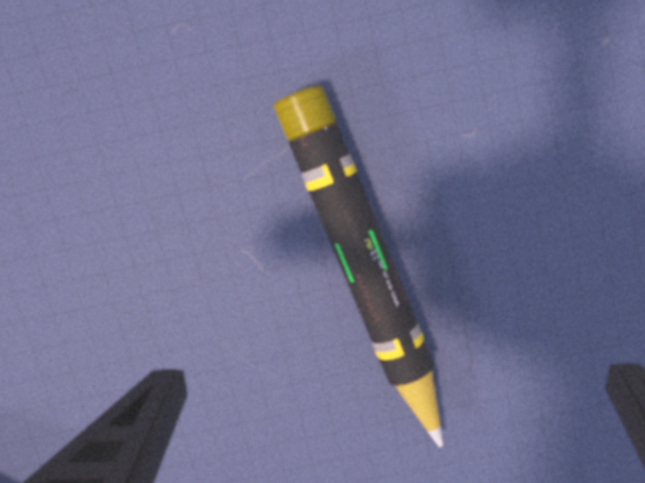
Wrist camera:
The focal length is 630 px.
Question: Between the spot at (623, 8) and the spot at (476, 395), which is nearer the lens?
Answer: spot at (623, 8)

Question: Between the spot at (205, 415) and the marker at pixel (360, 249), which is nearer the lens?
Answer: marker at pixel (360, 249)

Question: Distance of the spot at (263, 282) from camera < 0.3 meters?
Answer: Yes

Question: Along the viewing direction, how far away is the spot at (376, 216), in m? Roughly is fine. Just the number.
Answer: 0.22

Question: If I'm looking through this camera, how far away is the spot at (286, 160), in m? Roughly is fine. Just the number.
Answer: 0.22

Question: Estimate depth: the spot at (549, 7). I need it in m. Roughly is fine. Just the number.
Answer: 0.20

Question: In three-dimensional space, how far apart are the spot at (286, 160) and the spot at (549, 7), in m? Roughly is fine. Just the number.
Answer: 0.10

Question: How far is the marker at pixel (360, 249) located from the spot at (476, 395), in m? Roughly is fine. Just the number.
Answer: 0.08

